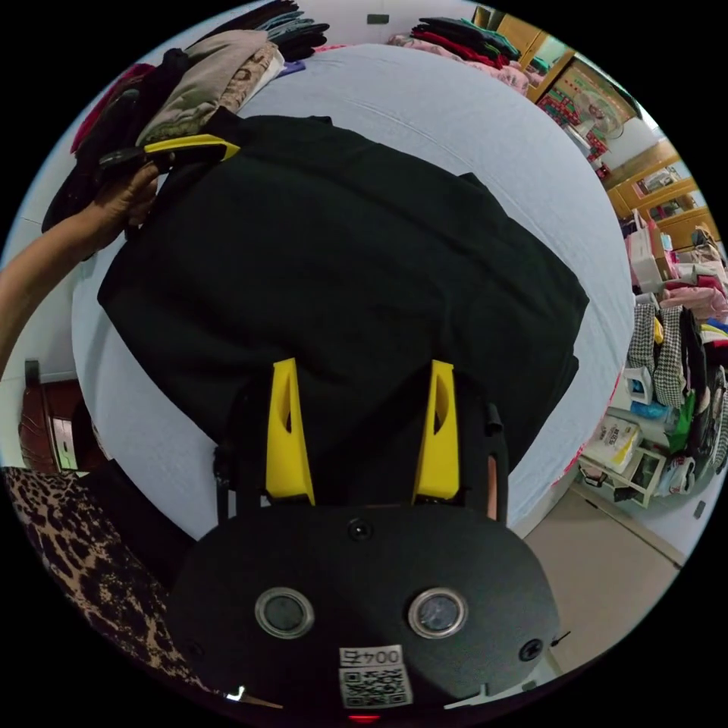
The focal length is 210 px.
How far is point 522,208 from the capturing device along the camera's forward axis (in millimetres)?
268
